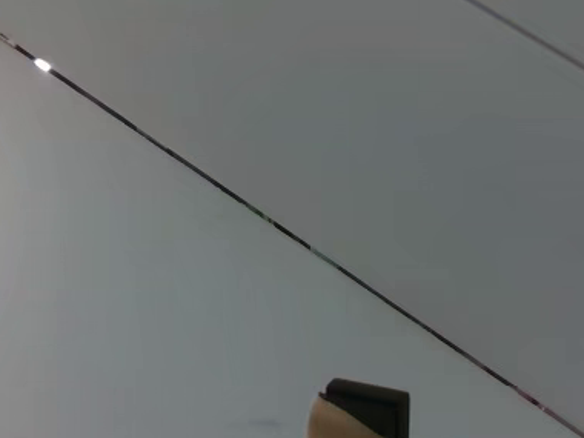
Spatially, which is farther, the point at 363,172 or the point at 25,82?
the point at 25,82

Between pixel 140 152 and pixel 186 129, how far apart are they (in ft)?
0.261

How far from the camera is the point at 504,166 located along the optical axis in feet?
2.046

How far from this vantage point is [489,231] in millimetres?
688

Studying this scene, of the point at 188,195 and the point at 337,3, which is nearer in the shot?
the point at 337,3

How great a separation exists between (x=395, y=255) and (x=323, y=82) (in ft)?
0.614

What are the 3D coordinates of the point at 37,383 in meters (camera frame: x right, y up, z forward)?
(-0.225, -0.146, 0.833)

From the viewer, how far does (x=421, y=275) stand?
31.52 inches

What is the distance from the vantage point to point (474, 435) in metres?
0.818

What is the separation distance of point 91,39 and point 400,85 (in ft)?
1.179

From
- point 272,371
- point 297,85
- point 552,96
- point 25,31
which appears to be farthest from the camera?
point 25,31

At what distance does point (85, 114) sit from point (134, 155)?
2.74 inches

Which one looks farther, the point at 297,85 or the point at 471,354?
the point at 471,354

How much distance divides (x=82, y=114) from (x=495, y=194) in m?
0.475

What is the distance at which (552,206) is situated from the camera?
2.040 feet

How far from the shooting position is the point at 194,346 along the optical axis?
85.0cm

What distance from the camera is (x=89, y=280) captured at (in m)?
0.878

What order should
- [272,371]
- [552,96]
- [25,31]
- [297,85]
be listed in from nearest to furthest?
1. [552,96]
2. [297,85]
3. [272,371]
4. [25,31]

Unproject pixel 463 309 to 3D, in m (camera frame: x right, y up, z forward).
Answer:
(0.148, -0.078, 0.796)

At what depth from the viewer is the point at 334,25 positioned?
632 mm

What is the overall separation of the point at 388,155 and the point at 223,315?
25.2cm

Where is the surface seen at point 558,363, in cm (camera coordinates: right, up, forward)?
(22.2, -12.0, 76.2)

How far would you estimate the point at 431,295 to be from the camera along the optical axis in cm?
81.3
